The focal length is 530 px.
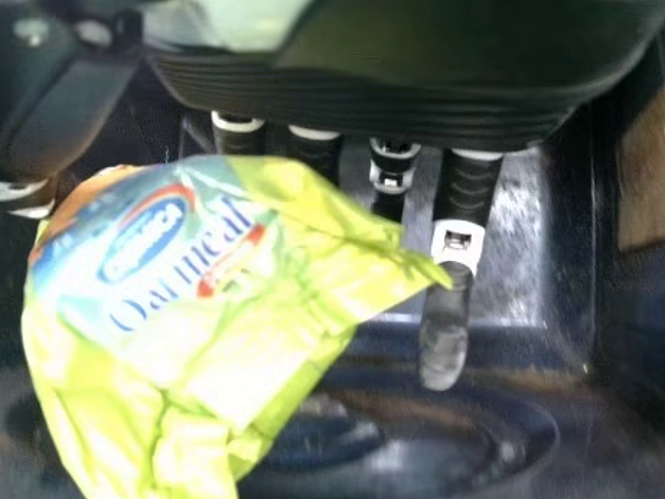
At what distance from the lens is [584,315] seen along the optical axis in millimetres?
362

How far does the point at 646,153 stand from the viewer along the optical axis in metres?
0.214

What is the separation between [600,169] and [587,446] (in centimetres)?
22.4

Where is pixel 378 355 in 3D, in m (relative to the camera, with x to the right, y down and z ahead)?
(0.035, 0.081, 0.400)

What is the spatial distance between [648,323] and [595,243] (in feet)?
0.499

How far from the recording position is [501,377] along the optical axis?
335mm

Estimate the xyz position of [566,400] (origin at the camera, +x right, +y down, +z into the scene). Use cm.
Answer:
(12.5, 8.2, 26.1)

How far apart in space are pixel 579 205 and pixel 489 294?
0.105 meters

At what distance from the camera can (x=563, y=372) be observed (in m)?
0.352

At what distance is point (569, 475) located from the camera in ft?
0.473

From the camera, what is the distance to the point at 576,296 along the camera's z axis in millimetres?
372

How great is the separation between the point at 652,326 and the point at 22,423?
0.263m

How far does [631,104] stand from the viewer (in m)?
0.236

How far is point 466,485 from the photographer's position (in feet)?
0.470

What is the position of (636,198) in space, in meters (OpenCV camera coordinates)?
(0.152, -0.025, 0.237)

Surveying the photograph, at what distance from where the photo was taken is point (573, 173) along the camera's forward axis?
0.375 meters
